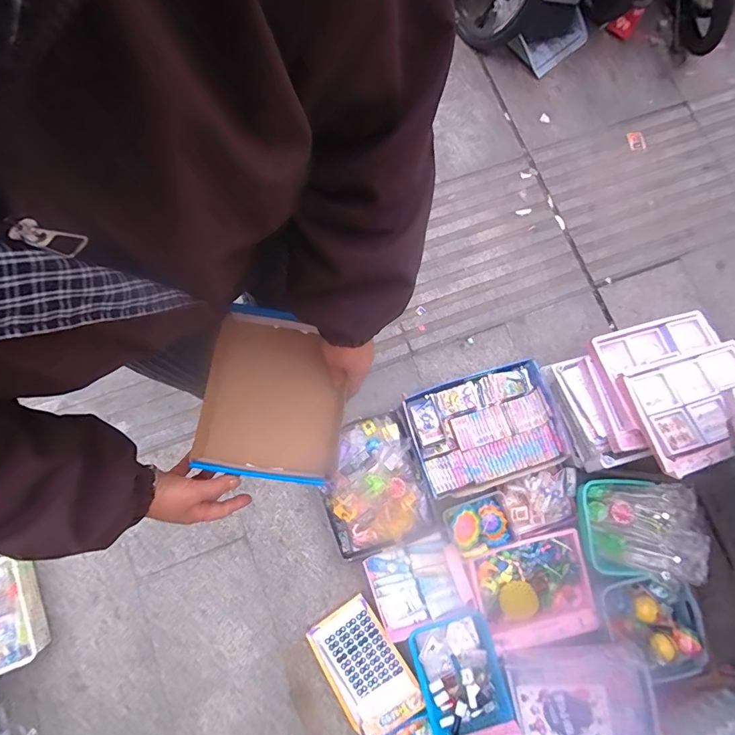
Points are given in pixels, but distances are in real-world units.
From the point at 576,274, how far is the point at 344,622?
3.839 feet

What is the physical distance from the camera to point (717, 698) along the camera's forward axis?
101.5 centimetres

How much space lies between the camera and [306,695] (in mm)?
1037

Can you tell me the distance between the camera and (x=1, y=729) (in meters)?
0.97

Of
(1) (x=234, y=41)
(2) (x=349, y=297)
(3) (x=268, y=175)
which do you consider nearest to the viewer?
(1) (x=234, y=41)

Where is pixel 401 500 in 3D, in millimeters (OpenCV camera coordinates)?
(89, 346, 1101)

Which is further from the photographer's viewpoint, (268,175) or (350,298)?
(350,298)

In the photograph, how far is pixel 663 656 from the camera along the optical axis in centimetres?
96.7

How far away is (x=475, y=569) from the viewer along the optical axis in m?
1.05

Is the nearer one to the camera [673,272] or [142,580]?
[142,580]

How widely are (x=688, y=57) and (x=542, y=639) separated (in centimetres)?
180.0

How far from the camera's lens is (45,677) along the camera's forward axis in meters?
1.01

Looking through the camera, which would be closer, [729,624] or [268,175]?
[268,175]

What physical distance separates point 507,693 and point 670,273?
4.093 feet

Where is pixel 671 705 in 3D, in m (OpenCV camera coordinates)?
(0.763, 0.847, 1.059)

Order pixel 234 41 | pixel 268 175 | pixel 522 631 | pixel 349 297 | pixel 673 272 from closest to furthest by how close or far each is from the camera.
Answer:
1. pixel 234 41
2. pixel 268 175
3. pixel 349 297
4. pixel 522 631
5. pixel 673 272

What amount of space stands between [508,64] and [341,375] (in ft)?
4.61

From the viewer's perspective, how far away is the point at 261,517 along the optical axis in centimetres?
112.1

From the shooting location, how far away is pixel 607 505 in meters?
1.06

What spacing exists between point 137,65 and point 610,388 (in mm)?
1092

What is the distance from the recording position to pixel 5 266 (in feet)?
0.55

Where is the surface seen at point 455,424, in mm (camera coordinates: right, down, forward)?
(232, 151, 1126)

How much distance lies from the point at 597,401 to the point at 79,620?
1.39 metres
